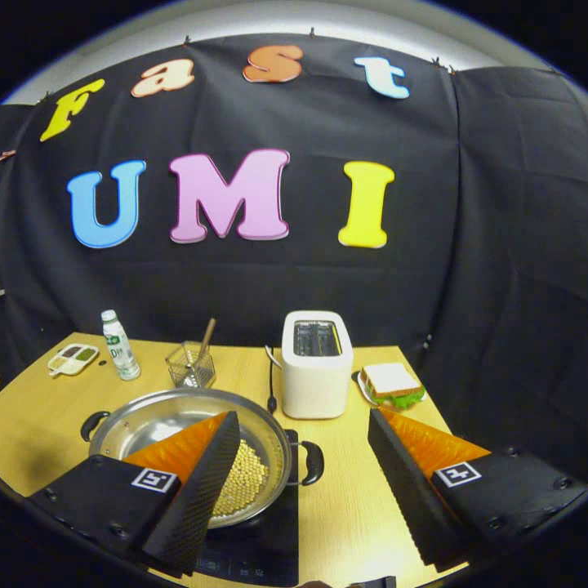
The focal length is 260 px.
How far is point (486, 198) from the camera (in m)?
0.670
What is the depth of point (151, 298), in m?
0.805
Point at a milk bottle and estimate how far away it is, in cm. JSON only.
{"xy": [121, 334], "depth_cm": 52.4}
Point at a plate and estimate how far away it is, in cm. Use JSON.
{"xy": [364, 390], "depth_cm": 53.8}
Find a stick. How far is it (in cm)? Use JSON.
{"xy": [207, 335], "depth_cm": 58.5}
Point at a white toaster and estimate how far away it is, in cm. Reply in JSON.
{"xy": [315, 363], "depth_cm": 42.1}
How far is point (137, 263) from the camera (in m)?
0.747
